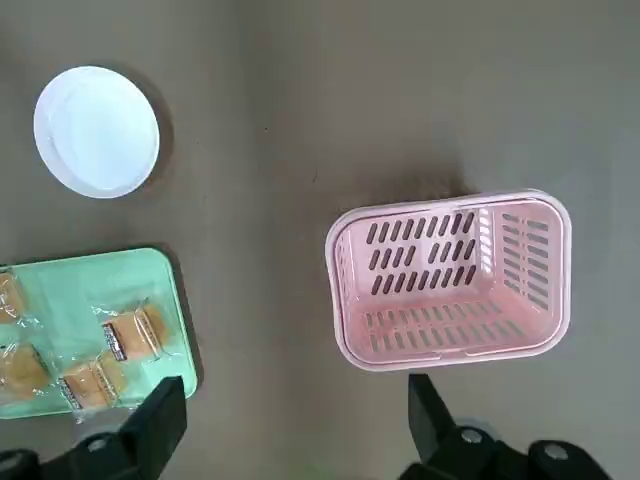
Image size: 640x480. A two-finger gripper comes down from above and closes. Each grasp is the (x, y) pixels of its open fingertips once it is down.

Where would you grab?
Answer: [[438, 189], [444, 214]]

